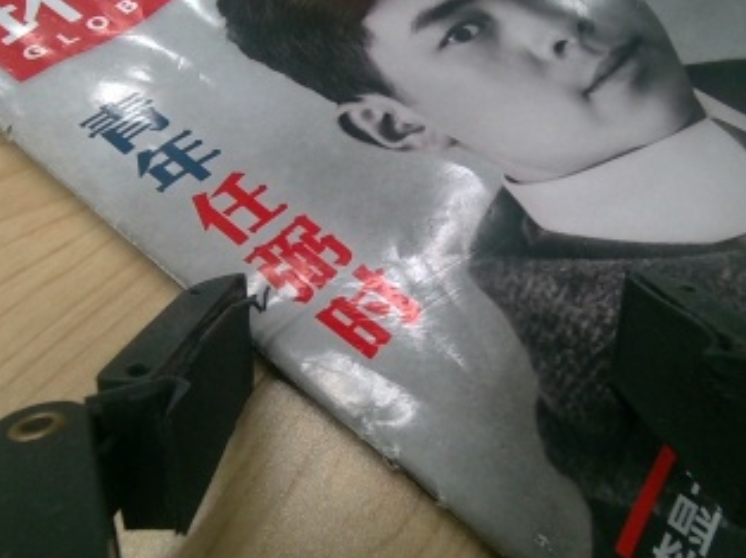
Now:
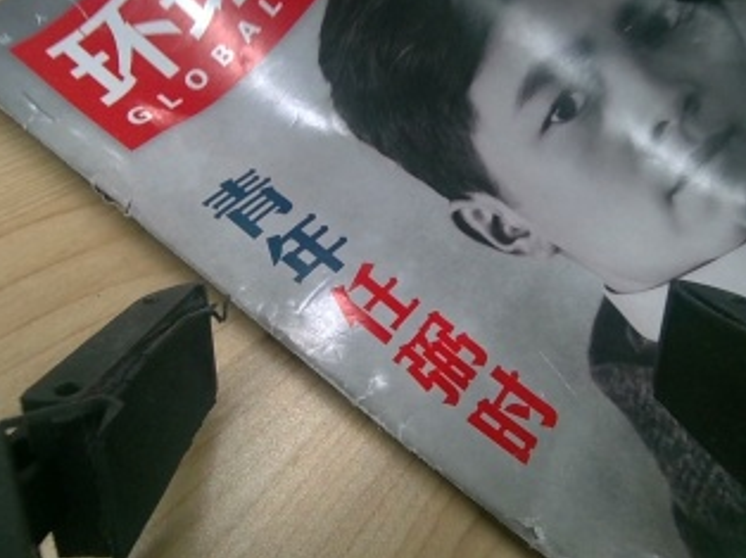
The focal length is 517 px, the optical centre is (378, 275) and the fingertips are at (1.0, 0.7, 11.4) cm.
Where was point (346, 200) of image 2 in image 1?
[228, 116]
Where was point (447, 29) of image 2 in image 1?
out of view
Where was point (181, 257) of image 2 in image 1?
[53, 174]
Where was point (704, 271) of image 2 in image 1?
[632, 158]
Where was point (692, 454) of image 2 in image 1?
[575, 350]
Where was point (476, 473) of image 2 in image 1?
[313, 366]
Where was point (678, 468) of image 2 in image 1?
[554, 364]
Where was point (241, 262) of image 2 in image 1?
[108, 175]
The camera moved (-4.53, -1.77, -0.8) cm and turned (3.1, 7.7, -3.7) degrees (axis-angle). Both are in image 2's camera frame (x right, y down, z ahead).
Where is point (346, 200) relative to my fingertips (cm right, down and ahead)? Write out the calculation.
Same point in image 1: (228, 116)
Lens distortion: small
Without the rotation = (228, 116) rotated by (-3.1, -7.7, 3.7) degrees = (163, 127)
Disparity in x = 163 - 346 = -183 px
Pixels from centre = 163 - 378 = -215 px
Depth = (focal length × move right - pixels from centre × move ahead) / disparity = (517 × (-4.53) - (-215) × (-0.8)) / (-183) = (-2342.01 - 172) / (-183) = -2514.01 / (-183) = 13.7 cm
Right of the camera = (x - centre x) × depth / focal length = (346 - 378) × 13.7 / 517 = -0.8 cm
Down from the camera = (y - centre y) × depth / focal length = (200 - 275) × 13.7 / 517 = -2.0 cm
Offset = (right, down, depth) - fingertips = (-0.8, -2.0, 13.7) - (1.0, 0.7, 11.4) = (-1.8, -2.7, 2.3) cm
Would the fingertips close on that exact spot? no
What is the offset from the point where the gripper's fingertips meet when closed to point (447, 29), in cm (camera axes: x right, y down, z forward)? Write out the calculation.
Same point in image 1: out of view, so can't triangulate
Estimated depth ≈ 16.3 cm
Right of the camera = (x - centre x) × depth / focal length = (447 - 378) × 16.3 / 517 = 2.2 cm
Down from the camera = (y - centre y) × depth / focal length = (29 - 275) × 16.3 / 517 = -7.8 cm
Offset = (right, down, depth) - fingertips = (2.2, -7.8, 16.3) - (1.0, 0.7, 11.4) = (1.2, -8.5, 4.9) cm
Would the fingertips close on that exact spot? no
